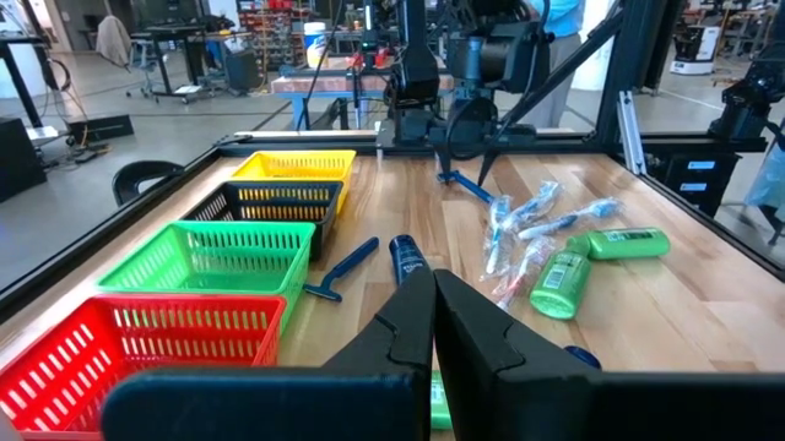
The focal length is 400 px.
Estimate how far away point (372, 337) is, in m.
0.068
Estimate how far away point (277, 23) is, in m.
4.221
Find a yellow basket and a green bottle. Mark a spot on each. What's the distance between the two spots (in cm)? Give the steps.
Yellow basket: pixel (309, 164), depth ≈ 60.8 cm
Green bottle: pixel (557, 293), depth ≈ 33.6 cm
Difference in the image plane ≈ 30.7 cm
Depth difference = 60.8 − 33.6 = 27.2 cm
Distance = √(difference in the image plane² + depth difference²) = √(30.7² + 27.2²) = 41.0 cm
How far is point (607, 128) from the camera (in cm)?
70.7
